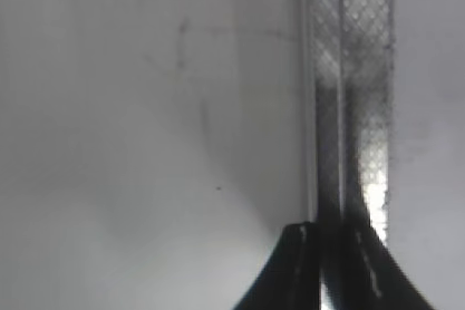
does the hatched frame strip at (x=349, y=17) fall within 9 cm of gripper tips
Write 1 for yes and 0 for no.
1

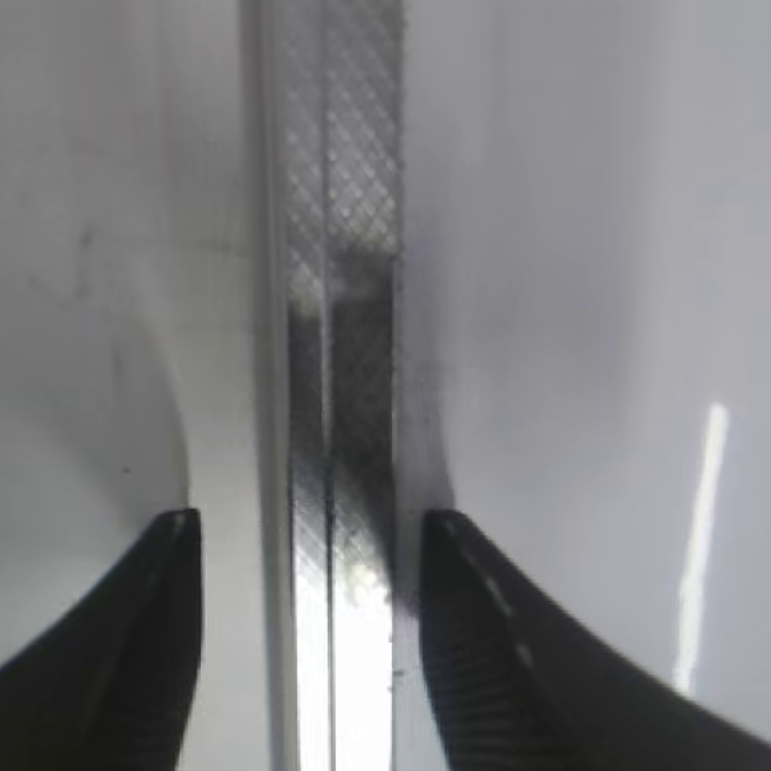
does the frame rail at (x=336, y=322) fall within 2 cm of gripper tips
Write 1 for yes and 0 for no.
0

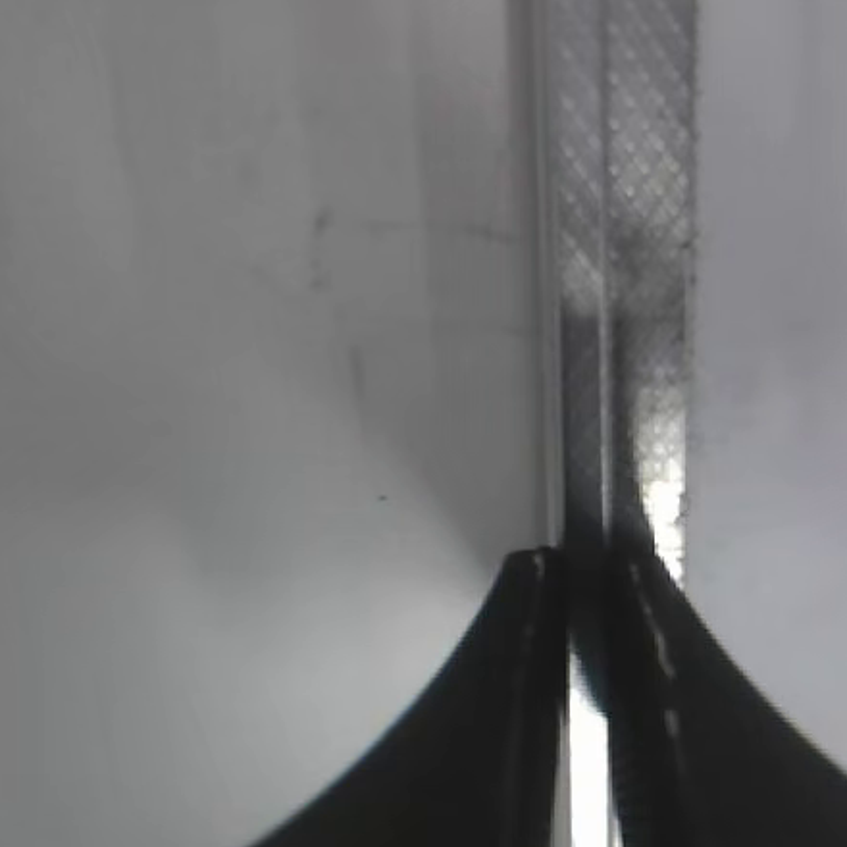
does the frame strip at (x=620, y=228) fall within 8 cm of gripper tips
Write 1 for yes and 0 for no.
1

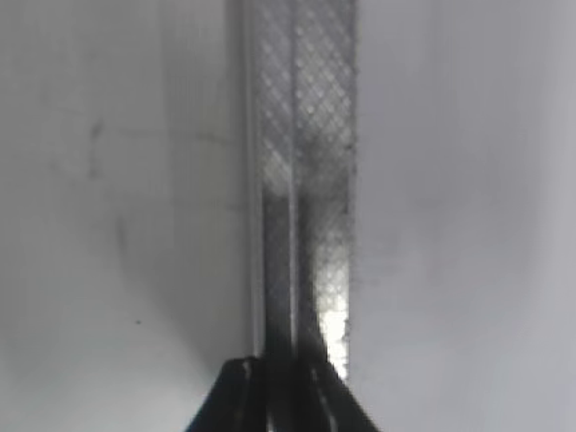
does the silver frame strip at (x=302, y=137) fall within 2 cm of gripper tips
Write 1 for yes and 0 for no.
0

